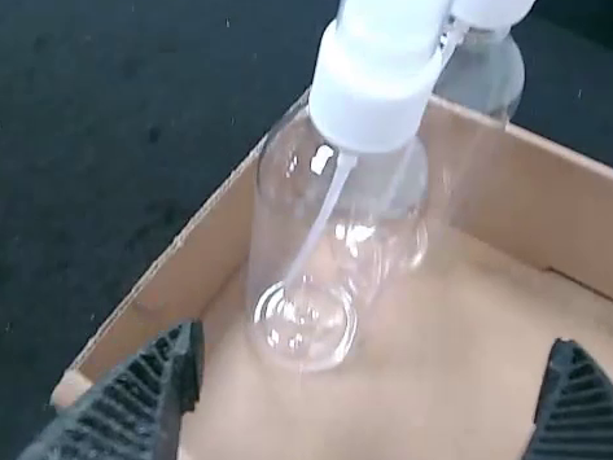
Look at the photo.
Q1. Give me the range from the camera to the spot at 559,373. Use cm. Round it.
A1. 11cm

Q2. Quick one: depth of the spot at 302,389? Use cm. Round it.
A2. 20cm

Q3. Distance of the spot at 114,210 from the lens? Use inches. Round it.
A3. 9in

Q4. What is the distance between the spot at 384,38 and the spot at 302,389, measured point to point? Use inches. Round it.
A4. 5in

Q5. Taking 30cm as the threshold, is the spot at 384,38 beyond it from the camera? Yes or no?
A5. no

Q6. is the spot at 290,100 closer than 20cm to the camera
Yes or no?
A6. no

